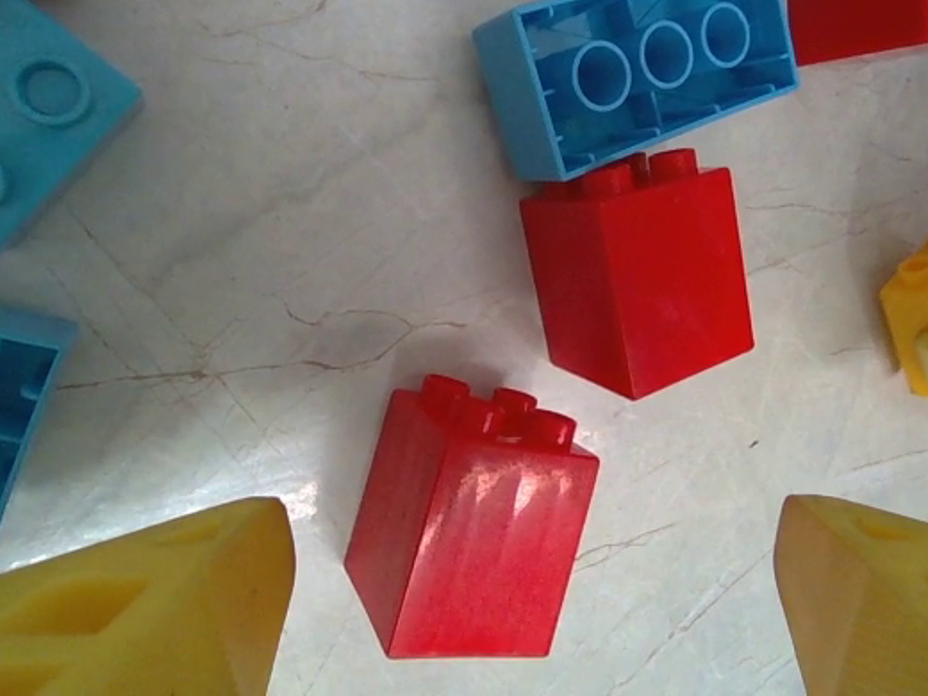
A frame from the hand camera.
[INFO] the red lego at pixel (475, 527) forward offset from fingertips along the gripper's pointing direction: 2 cm.
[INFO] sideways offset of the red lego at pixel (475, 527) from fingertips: 1 cm to the left.
